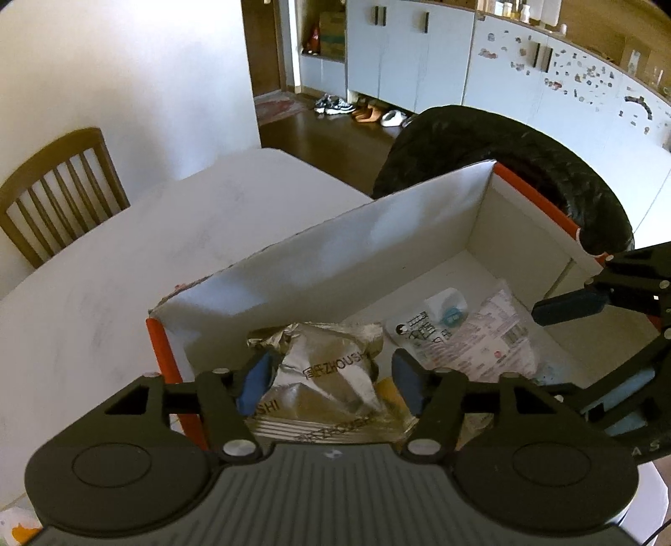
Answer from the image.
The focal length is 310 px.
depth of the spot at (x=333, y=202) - 363 millimetres
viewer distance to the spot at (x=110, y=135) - 733 millimetres
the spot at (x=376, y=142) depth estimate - 1953 millimetres
